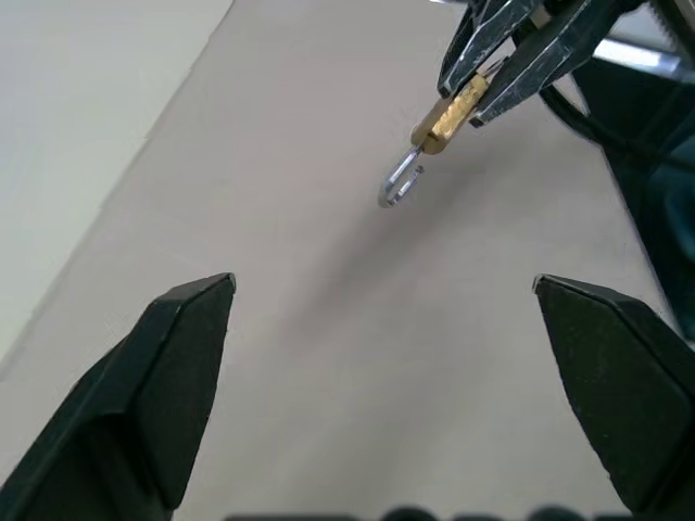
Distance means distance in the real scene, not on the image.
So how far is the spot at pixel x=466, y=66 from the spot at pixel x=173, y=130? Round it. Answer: 31 centimeters
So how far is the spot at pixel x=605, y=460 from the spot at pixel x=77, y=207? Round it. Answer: 33 centimeters
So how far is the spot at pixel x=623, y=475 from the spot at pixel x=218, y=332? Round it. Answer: 8 centimeters
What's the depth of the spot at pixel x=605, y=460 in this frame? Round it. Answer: 8 centimeters
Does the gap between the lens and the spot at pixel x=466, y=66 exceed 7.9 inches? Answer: No
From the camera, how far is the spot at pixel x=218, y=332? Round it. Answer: 9 centimeters
